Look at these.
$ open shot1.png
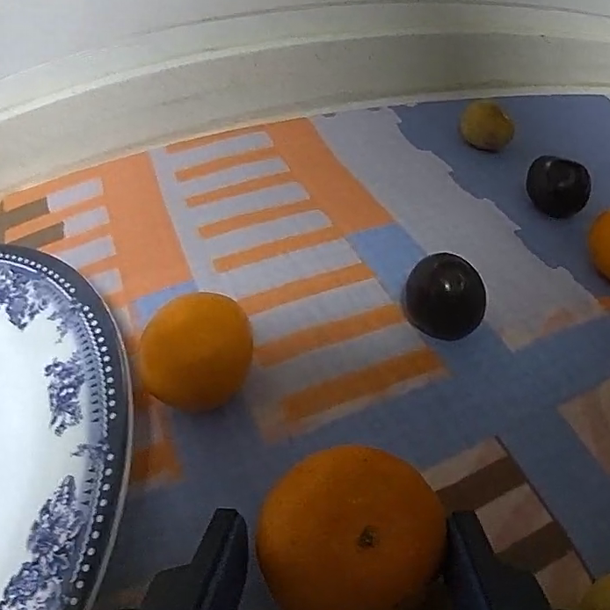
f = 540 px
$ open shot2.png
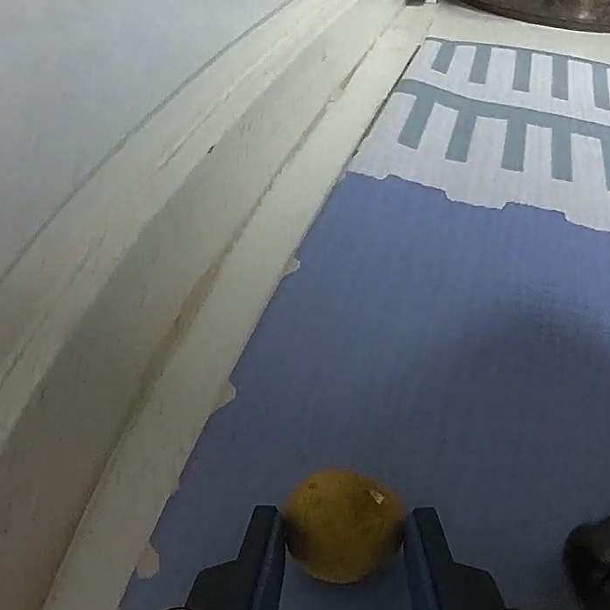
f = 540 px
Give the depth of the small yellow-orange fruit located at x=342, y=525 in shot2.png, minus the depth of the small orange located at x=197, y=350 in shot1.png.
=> -2.5 centimetres
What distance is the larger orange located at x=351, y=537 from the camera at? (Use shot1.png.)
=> 10.0 centimetres
